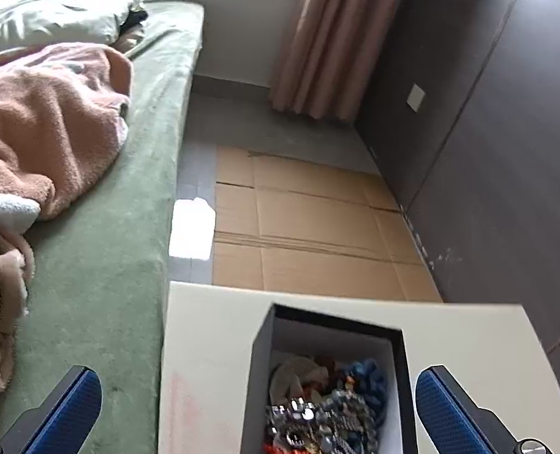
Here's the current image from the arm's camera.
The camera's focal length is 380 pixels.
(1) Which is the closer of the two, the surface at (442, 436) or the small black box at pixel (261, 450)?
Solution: the surface at (442, 436)
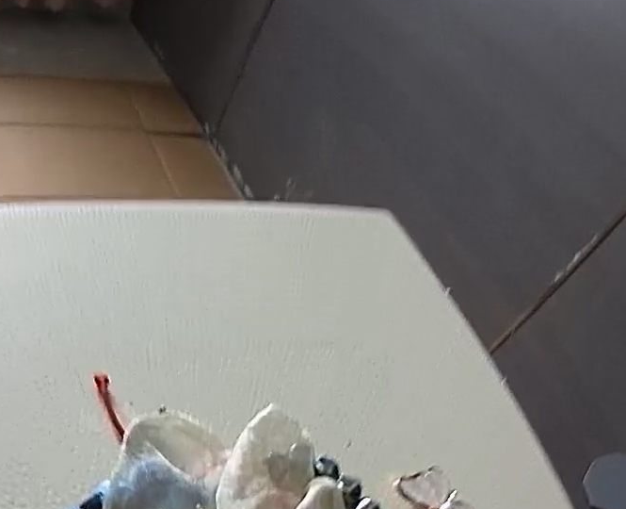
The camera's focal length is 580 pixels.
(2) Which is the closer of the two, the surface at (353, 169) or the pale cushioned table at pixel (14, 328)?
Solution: the pale cushioned table at pixel (14, 328)
